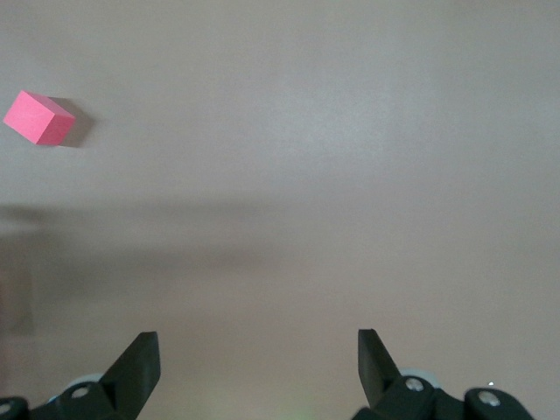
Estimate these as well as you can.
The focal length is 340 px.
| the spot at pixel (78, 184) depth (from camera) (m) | 0.601 |
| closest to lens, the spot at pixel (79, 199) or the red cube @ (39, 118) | red cube @ (39, 118) |
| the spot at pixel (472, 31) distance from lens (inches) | 22.3 |
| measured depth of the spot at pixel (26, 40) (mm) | 560 |
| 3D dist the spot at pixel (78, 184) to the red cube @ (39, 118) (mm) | 128 |
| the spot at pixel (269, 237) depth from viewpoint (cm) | 62.3 |
